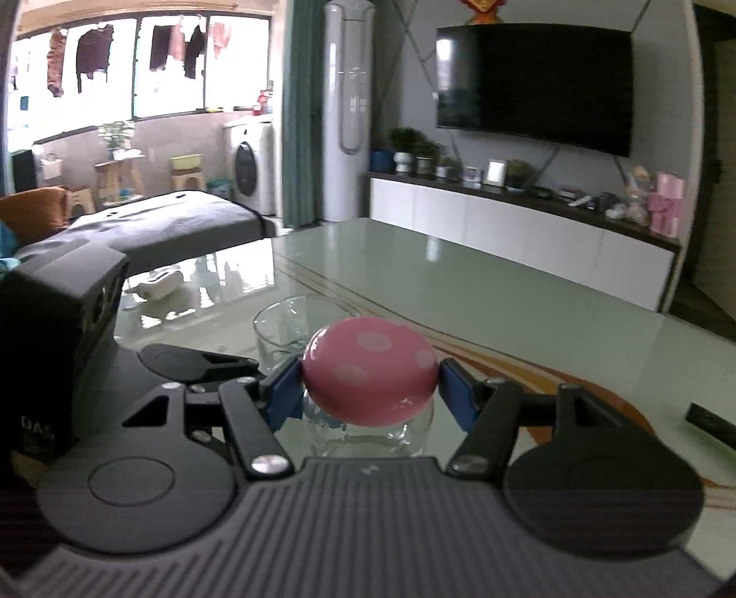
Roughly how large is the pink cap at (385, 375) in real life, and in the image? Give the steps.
Real span ~ 5.1 cm
Opposite edges: (304, 355), (434, 388)
Apparent span = sqrt((434 - 304)**2 + (388 - 355)**2) = 134 px
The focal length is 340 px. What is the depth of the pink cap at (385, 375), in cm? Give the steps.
Depth = focal length * real span / apparent span = 340 * 5.1 / 134 = 12.9 cm
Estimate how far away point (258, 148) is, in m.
2.47
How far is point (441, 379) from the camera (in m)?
0.13
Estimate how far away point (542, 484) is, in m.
0.05
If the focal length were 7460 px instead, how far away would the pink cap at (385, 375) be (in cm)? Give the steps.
Depth = focal length * real span / apparent span = 7460 * 5.1 / 134 = 283.9 cm
